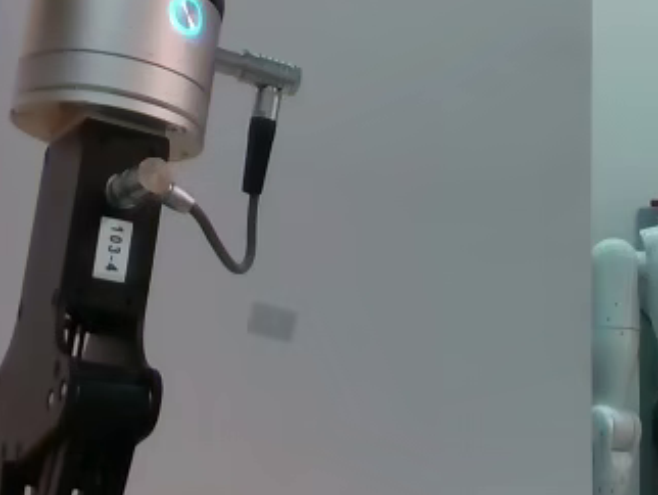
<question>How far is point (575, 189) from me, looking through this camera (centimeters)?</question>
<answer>Roughly 75 cm</answer>
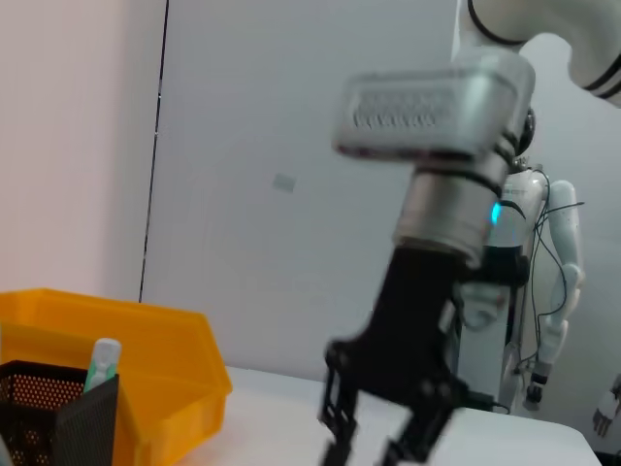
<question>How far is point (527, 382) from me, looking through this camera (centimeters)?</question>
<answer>Roughly 226 cm</answer>
